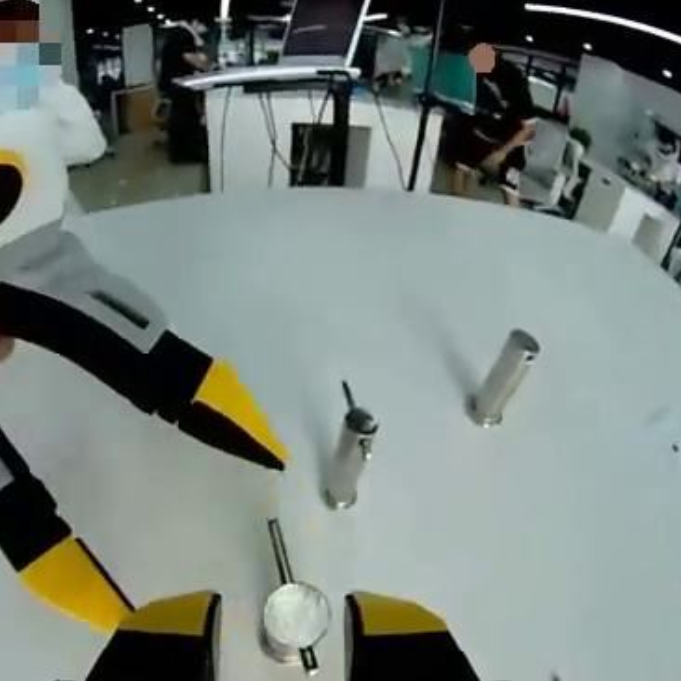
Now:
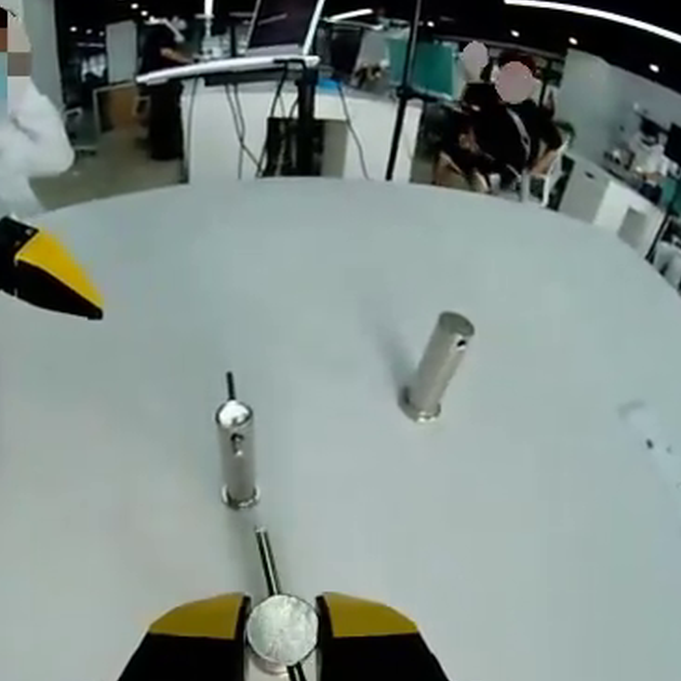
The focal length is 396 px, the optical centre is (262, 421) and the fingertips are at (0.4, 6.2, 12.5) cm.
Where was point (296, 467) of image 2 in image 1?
[381, 471]
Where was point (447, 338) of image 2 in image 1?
[516, 353]
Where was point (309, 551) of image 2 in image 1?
[380, 552]
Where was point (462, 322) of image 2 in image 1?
[529, 339]
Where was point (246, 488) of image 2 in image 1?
[347, 490]
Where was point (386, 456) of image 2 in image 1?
[458, 461]
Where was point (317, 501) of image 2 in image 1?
[401, 502]
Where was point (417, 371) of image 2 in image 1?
[485, 382]
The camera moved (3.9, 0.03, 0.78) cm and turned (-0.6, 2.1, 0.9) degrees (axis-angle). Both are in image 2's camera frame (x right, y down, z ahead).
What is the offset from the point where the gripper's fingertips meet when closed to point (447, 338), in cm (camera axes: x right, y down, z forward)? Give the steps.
Same point in image 1: (516, 353)
Lens distortion: too large to triangulate
Estimated depth ≈ 17.6 cm
Right of the camera ≈ 9.1 cm
Down from the camera ≈ -4.1 cm
Offset = (right, down, depth) - fingertips = (9.1, -4.1, 17.6) - (0.4, 6.2, 12.5) = (8.7, -10.3, 5.1) cm
Would the fingertips close on that exact spot? no
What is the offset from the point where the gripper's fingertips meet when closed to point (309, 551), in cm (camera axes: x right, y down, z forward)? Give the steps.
Same point in image 1: (380, 552)
Lens distortion: too large to triangulate
Estimated depth ≈ 17.2 cm
Right of the camera ≈ 2.2 cm
Down from the camera ≈ 5.9 cm
Offset = (right, down, depth) - fingertips = (2.2, 5.9, 17.2) - (0.4, 6.2, 12.5) = (1.8, -0.3, 4.7) cm
Would the fingertips close on that exact spot? no
